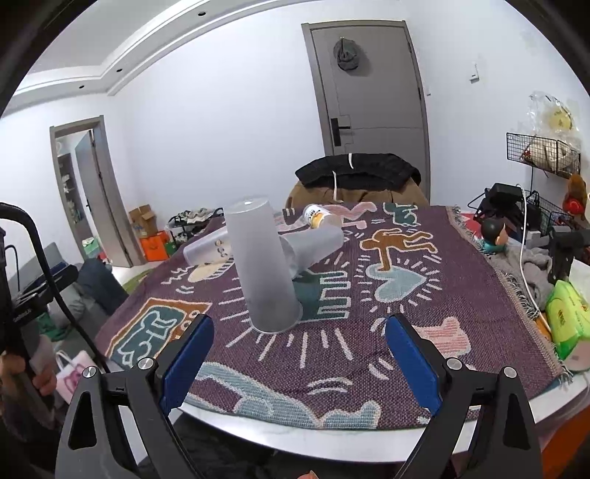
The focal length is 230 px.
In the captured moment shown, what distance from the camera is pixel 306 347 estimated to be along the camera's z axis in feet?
0.932

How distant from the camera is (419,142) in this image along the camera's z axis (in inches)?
59.67

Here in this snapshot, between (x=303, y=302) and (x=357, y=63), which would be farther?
(x=357, y=63)

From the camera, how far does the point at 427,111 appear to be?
1.346 meters

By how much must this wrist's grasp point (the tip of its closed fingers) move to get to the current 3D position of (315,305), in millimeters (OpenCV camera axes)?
(25, 47, 225)

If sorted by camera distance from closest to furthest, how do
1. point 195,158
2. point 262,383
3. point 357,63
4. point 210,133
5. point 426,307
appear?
point 262,383 → point 426,307 → point 357,63 → point 210,133 → point 195,158

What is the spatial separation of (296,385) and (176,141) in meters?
2.402

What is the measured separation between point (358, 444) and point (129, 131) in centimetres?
310.6

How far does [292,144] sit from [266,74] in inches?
27.28

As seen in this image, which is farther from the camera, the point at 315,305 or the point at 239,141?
the point at 239,141

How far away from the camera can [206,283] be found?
0.466 meters

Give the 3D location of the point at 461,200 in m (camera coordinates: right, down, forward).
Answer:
(1.017, -0.332, 1.125)

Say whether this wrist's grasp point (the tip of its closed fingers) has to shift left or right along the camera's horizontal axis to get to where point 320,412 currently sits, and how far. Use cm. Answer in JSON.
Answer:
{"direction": "right", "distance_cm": 2.3}

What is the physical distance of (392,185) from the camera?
72.2cm

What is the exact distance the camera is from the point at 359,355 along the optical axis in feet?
0.843

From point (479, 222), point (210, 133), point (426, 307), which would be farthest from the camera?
point (210, 133)

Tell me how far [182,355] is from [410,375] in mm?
93

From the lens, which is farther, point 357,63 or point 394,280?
point 357,63

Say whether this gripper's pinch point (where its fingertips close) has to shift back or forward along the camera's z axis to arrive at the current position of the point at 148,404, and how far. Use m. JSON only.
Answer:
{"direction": "back", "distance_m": 0.083}

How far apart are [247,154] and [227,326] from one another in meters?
1.827

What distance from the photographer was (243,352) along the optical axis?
0.947 feet

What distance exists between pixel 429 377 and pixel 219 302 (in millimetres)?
388

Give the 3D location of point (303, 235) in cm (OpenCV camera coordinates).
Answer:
(0.9, -3.3, 42.9)

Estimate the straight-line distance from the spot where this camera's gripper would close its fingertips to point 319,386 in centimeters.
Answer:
15.3

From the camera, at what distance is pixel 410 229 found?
533 millimetres

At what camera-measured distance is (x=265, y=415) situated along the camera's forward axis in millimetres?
201

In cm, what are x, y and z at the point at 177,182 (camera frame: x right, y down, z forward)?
(-127.7, -74.8, 207.5)
